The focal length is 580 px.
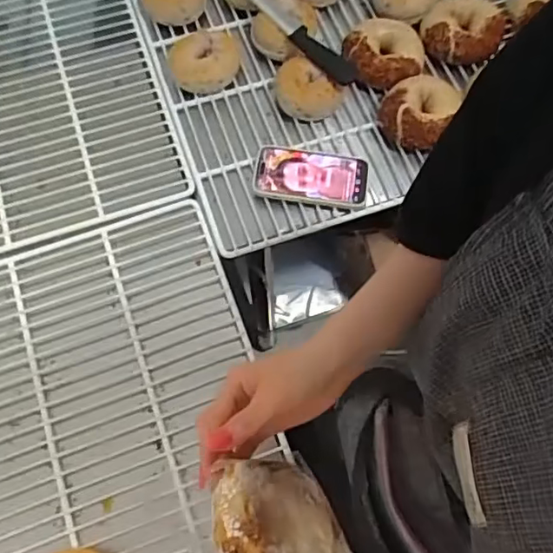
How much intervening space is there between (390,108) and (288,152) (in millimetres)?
143

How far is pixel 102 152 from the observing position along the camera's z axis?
30.87 inches

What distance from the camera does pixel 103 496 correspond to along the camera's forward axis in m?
0.632

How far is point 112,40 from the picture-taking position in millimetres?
846

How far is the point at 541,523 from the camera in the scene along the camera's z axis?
0.298 meters

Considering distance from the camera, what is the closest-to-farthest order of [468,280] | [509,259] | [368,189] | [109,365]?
[509,259] → [468,280] → [109,365] → [368,189]

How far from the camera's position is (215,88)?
2.628 feet

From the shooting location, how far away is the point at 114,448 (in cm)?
65.2

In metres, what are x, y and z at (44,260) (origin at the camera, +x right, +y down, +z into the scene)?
(-0.289, -0.021, 0.731)

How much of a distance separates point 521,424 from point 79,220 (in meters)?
0.603

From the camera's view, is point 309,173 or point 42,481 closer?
point 42,481

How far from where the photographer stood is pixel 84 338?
2.309ft

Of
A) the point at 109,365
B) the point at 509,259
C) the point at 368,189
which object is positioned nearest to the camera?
the point at 509,259

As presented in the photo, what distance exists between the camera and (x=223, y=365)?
68.1 centimetres

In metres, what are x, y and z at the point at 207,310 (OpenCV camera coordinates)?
(-0.085, 0.041, 0.713)

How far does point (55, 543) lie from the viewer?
0.614m

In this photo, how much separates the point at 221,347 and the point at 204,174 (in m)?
0.233

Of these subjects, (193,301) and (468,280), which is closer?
(468,280)

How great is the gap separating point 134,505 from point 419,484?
1.023ft

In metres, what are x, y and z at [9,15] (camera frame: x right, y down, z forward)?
(-0.395, -0.388, 0.866)

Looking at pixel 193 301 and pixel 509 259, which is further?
pixel 193 301

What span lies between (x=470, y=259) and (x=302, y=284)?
3.126 ft

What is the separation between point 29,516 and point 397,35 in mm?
742
